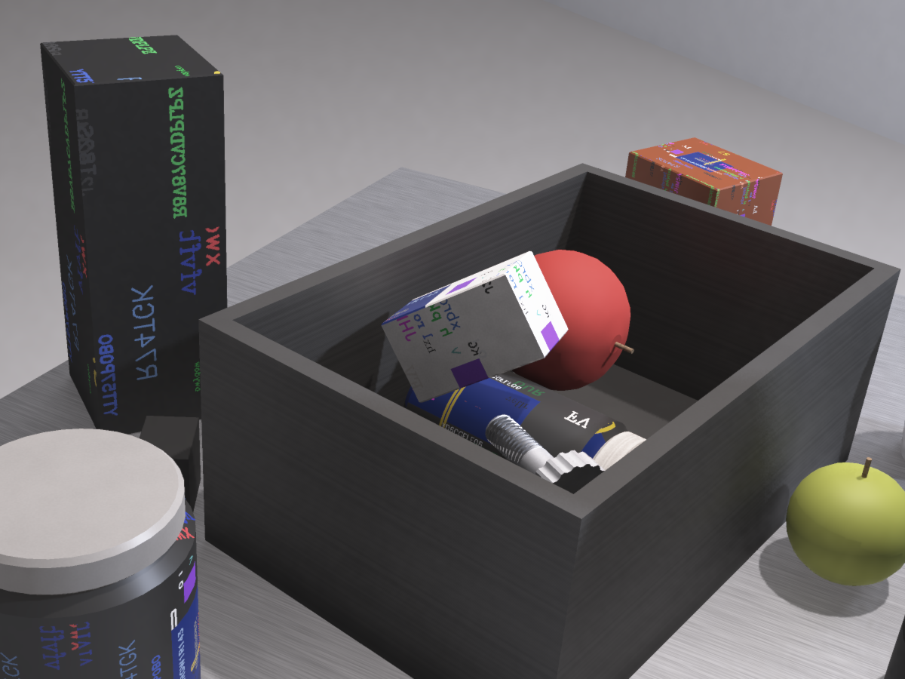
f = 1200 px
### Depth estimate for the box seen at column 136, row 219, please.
About 0.60 m.

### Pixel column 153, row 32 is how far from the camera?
It's about 4.03 m away.

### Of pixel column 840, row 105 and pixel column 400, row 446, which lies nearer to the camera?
Pixel column 400, row 446 is closer to the camera.

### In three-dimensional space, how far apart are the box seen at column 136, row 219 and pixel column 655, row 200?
My estimate is 0.29 m.

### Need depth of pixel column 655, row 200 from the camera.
It's about 0.69 m away.

